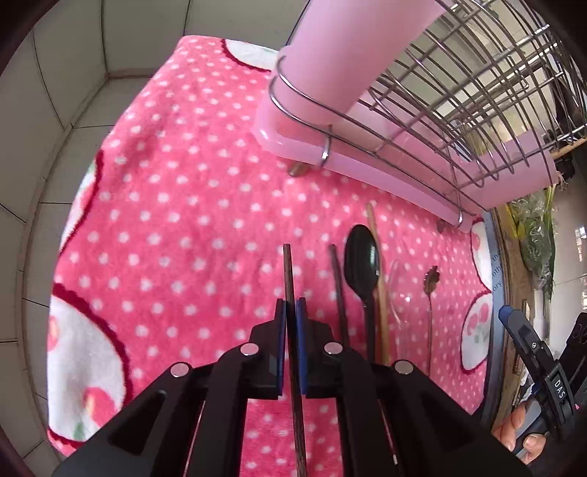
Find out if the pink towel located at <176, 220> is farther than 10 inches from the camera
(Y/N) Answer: N
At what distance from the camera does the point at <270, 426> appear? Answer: 11.6 centimetres
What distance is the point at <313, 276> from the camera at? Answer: 15.5 centimetres
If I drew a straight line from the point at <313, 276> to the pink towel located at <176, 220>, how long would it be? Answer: 9.8 centimetres
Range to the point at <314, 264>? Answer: 15.8 centimetres
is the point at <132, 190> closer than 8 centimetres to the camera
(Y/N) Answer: N
